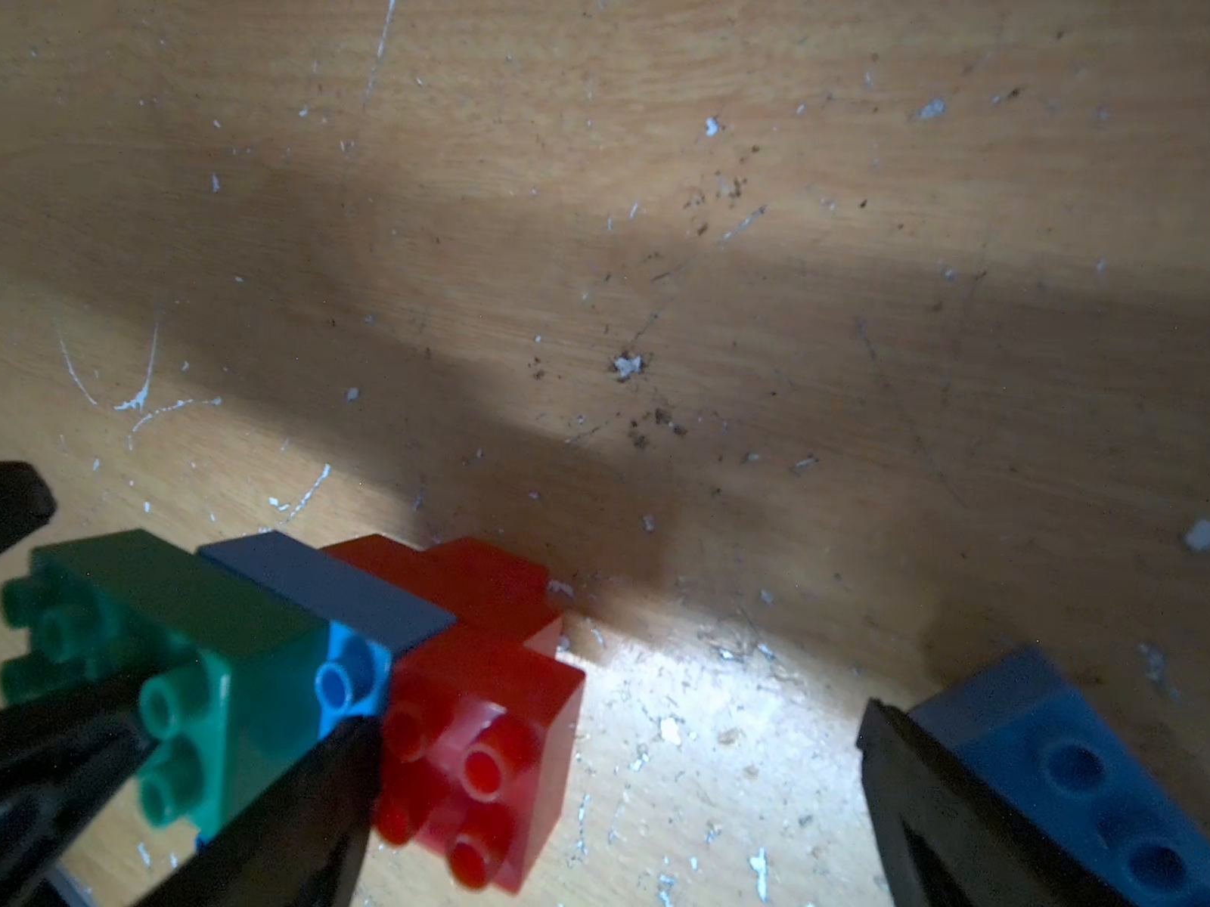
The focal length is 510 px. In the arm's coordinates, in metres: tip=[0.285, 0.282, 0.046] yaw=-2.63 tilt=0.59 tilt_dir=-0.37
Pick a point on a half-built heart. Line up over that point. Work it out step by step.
Half-built heart: at (472, 689)
Spot straight below the gripper: (669, 657)
Error right in the picture: about -0.018 m
Error up in the picture: about 0.013 m (as if seen from straight overhead; perspective puts the point's pixel below the landing spot)
Picture right, in the arm's axes = (cos(yaw), sin(yaw)) = (cos(-2.63), sin(-2.63)) = (-0.872, -0.490)
Picture up, in the arm's axes = (-sin(yaw), cos(yaw)) = (0.490, -0.872)
Move = error right * picture right + error up * picture up = -0.018 * (-0.872, -0.490) + 0.013 * (0.490, -0.872) = (0.022, -0.003) m
Goal = tip + move = (0.285, 0.282) + (0.022, -0.003) = (0.307, 0.279) m
Distance to move = sqrt(0.022^2 + (-0.003)^2) = 0.022 m
Lined up already (within 0.02 m)? 0.022 >= 0.02, so no
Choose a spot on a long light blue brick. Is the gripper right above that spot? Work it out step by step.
Long light blue brick: at (1077, 770)
Spot straight below the gripper: (669, 657)
Error right in the picture: about 0.076 m
Error up in the picture: about 0.002 m
Picture right, in the arm's axes = (cos(yaw), sin(yaw)) = (cos(-2.63), sin(-2.63)) = (-0.872, -0.490)
Picture up, in the arm's axes = (-sin(yaw), cos(yaw)) = (0.490, -0.872)
Move = error right * picture right + error up * picture up = 0.076 * (-0.872, -0.490) + 0.002 * (0.490, -0.872) = (-0.065, -0.039) m
Goal = tip + move = (0.285, 0.282) + (-0.065, -0.039) = (0.220, 0.243) m
Distance to move = sqrt((-0.065)^2 + (-0.039)^2) = 0.076 m
Lined up (within 0.02 m)? 0.076 >= 0.02, so no
